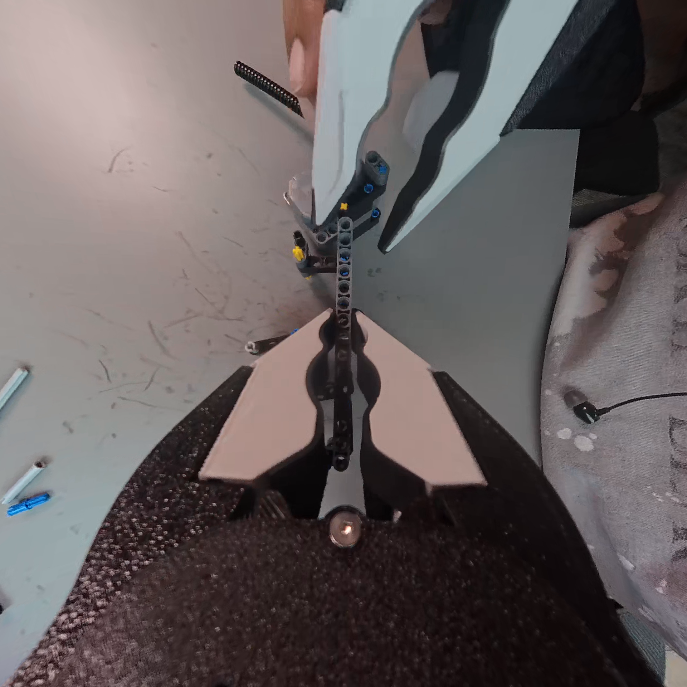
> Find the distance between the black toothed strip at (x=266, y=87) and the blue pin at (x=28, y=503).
26.9 cm.
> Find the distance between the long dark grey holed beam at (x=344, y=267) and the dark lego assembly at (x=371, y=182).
5.0 cm.
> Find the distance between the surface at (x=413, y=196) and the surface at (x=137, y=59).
19.8 cm.
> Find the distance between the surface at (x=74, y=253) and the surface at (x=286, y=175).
13.4 cm.
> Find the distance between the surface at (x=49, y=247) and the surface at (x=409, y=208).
20.0 cm.
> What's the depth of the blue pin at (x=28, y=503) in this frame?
15.3 cm.
